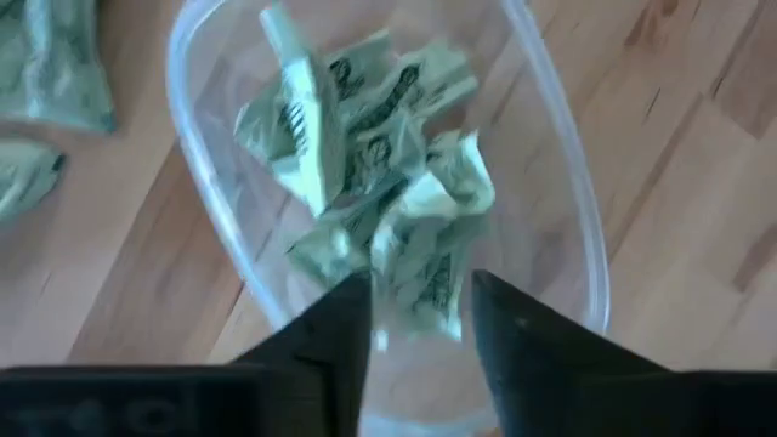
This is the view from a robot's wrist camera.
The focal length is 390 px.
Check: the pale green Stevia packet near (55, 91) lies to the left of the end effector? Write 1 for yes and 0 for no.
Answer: 1
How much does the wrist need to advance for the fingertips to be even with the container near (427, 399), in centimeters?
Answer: 3.9 centimeters
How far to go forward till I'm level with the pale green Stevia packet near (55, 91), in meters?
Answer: 0.027 meters
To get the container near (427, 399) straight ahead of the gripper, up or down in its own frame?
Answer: down
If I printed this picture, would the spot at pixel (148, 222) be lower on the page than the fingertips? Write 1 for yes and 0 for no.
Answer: 0
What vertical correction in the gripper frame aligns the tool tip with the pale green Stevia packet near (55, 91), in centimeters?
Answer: 5.2 centimeters up
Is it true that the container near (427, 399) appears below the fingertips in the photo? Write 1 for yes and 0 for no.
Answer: 1
